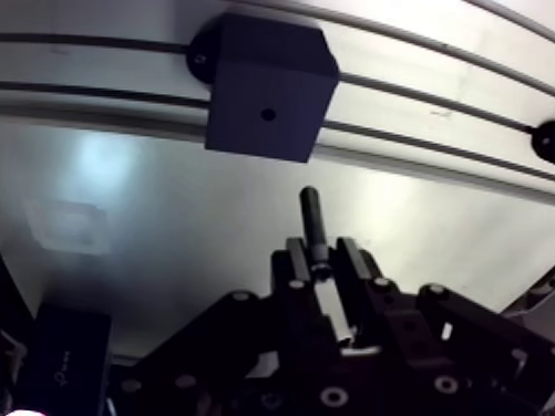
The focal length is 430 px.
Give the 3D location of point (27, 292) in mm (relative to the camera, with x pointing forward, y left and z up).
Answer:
(552, 375, -128)

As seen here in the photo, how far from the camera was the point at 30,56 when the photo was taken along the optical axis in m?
0.290

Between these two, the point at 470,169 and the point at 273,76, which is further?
the point at 470,169

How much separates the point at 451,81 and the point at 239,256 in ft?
0.990

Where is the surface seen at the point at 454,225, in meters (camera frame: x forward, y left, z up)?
(0.465, -0.207, -0.019)

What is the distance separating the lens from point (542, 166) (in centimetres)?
41.0

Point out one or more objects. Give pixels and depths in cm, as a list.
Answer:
- dark box (65,343): 54.6 cm

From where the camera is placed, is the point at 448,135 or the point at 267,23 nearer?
the point at 267,23

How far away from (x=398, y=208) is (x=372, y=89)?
149 millimetres

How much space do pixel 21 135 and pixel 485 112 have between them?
0.432m

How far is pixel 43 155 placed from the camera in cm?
35.6

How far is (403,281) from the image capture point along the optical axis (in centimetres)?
55.3

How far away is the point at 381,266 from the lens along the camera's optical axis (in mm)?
520

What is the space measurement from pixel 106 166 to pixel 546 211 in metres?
0.503

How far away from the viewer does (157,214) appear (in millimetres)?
429

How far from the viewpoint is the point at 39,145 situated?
346 millimetres

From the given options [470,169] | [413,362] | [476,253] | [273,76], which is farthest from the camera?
[476,253]

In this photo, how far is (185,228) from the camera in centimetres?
44.9
